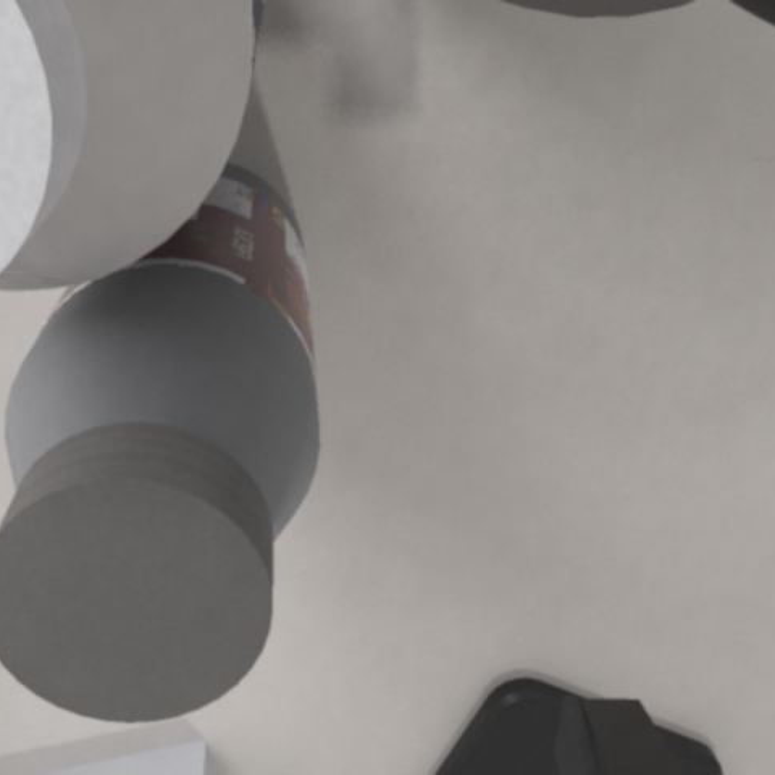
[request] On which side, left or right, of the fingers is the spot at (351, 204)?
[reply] right
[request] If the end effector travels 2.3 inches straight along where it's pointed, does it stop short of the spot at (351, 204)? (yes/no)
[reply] Yes.
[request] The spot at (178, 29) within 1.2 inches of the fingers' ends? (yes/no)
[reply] No.
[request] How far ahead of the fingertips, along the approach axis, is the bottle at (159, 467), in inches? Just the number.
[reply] 0.2
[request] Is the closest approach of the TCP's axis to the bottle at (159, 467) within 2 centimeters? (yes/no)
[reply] No.
